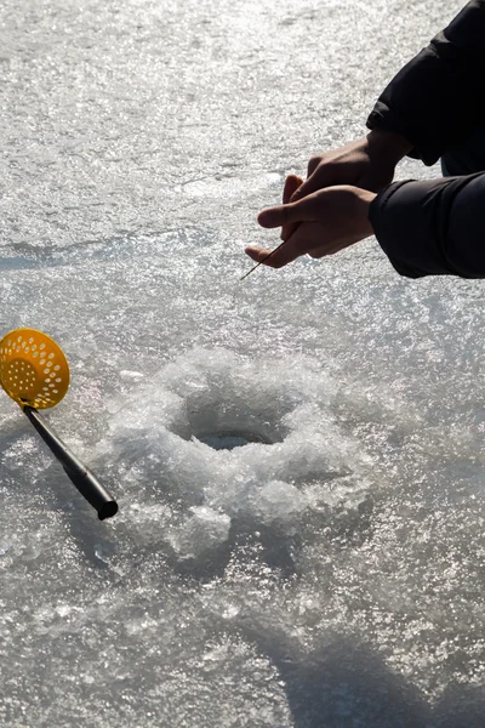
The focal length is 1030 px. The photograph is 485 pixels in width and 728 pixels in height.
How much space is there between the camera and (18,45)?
3.21 metres

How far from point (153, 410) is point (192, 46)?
179 cm

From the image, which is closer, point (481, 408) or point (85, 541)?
point (85, 541)

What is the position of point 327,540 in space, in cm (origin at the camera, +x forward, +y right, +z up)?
(153, 13, -26)

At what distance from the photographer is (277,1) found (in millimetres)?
3514

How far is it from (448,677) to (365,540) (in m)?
0.26

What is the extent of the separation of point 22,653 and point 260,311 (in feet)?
3.11

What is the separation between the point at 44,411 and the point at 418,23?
2155 millimetres

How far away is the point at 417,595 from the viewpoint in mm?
1445

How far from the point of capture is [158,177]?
101 inches

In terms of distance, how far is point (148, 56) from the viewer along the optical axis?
3148 mm

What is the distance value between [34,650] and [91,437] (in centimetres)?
46

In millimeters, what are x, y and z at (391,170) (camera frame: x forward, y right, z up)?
(1692, 243, 317)

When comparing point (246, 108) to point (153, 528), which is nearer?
point (153, 528)

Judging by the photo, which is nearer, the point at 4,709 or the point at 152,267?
the point at 4,709

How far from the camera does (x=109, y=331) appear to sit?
202cm

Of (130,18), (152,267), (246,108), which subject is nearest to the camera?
(152,267)

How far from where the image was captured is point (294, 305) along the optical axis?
2.12m

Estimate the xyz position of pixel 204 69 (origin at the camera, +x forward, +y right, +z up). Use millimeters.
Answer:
(3064, -113, 872)

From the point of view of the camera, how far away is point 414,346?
6.52 feet

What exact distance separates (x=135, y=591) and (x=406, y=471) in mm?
493

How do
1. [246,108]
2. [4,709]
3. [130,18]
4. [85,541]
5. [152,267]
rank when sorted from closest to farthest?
[4,709] → [85,541] → [152,267] → [246,108] → [130,18]

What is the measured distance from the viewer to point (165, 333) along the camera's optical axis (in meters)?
2.02
